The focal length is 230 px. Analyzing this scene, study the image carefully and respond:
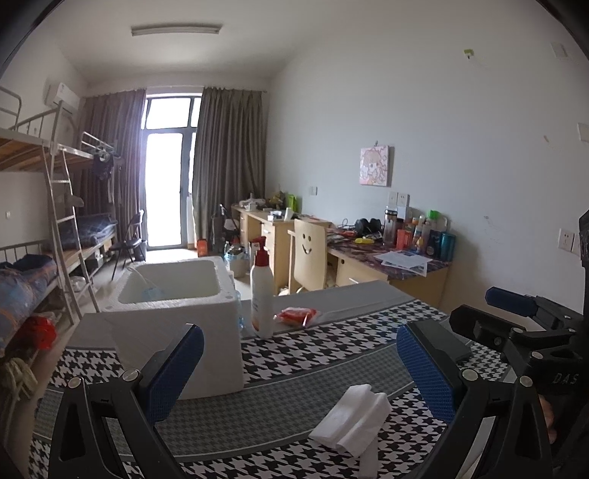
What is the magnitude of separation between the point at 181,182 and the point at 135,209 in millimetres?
848

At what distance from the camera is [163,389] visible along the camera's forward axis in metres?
0.06

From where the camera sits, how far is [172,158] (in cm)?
317.2

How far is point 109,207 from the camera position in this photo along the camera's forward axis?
2562mm

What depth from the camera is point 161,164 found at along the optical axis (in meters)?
3.11

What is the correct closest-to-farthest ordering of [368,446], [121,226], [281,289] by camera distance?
[368,446] < [281,289] < [121,226]

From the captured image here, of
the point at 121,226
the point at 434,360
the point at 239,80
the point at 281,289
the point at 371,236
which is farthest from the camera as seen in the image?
the point at 239,80

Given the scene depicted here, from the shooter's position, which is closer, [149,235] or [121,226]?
[121,226]

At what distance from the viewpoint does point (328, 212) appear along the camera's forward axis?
2.14 meters

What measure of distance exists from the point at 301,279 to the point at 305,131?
1.79 meters

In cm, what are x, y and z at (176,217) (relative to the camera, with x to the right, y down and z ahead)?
(-187.5, -38.3, 339.5)

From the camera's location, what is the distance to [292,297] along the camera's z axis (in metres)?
0.60

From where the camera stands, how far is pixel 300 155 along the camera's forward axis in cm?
257.4

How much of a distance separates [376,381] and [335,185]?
1.85 m

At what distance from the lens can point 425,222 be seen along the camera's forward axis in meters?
1.16

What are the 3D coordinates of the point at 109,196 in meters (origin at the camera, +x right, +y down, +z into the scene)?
(-2.503, -0.632, 2.405)

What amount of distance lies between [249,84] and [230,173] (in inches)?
63.62

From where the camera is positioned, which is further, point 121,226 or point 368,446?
point 121,226

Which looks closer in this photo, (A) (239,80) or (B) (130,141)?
(B) (130,141)

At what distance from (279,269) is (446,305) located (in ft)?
4.34

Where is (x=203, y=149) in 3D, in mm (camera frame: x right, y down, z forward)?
(-1388, -1406, 3221)

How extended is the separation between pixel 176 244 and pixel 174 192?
33.16 inches

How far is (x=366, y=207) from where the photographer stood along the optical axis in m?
1.67
